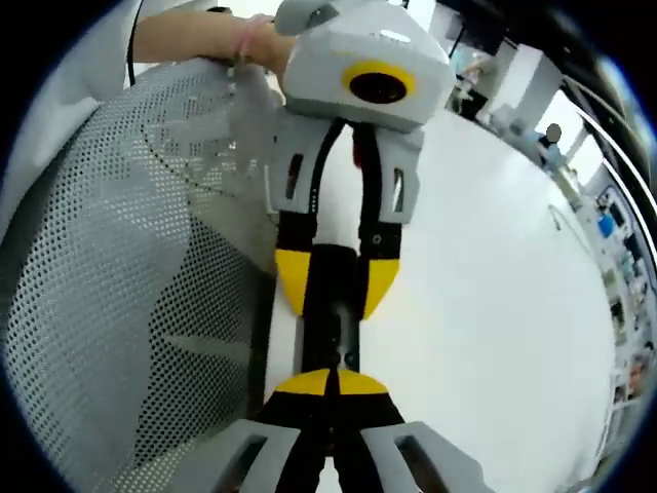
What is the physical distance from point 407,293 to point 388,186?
9.5 centimetres

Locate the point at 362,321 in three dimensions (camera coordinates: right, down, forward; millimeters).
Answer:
(25, 42, 155)

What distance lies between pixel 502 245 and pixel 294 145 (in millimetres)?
284

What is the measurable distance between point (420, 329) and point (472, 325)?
0.06 meters

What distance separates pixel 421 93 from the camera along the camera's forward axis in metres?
0.06

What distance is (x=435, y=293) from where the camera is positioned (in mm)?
176

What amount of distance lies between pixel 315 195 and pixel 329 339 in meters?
0.09

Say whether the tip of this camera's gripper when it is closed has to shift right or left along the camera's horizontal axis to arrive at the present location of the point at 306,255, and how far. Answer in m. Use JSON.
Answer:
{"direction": "left", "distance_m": 0.024}

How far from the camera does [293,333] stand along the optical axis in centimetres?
14.1

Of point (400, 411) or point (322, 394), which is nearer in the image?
point (322, 394)

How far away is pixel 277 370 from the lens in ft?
0.42

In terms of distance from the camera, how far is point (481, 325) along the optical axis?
16.6cm

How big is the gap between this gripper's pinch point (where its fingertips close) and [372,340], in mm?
30

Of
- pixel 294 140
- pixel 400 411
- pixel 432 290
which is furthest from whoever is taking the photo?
pixel 432 290

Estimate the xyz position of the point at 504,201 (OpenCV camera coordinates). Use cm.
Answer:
(31.4, -11.3, 28.5)

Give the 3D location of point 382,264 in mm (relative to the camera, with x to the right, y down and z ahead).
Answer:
(32, 0, 127)

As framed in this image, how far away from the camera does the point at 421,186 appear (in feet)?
0.81

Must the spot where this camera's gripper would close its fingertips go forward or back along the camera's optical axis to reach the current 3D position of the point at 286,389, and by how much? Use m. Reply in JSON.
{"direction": "back", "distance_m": 0.048}

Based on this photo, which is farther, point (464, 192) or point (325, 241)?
point (464, 192)

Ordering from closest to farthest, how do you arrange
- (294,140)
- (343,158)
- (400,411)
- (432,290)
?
(294,140) → (400,411) → (432,290) → (343,158)

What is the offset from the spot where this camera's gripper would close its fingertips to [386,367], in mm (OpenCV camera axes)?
(30, 19, 13)

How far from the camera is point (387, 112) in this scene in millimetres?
81

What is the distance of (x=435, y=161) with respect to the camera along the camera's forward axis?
291 millimetres

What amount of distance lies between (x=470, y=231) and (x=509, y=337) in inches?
5.29

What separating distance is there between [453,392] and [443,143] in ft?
1.39

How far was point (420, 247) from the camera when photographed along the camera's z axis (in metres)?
0.20
